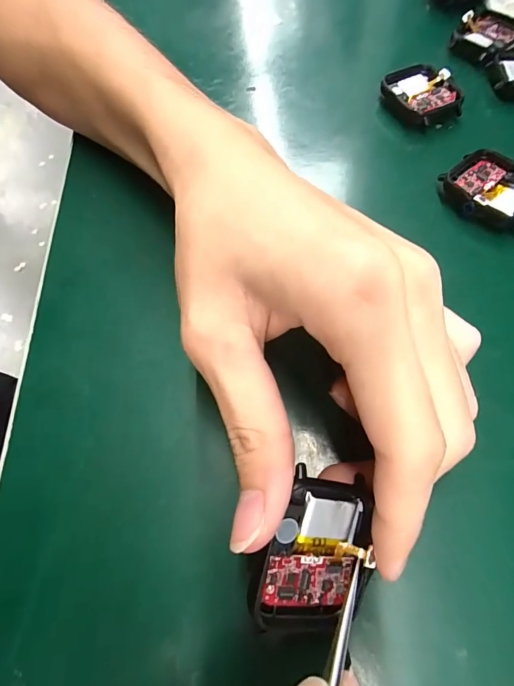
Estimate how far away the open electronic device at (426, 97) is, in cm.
22.4
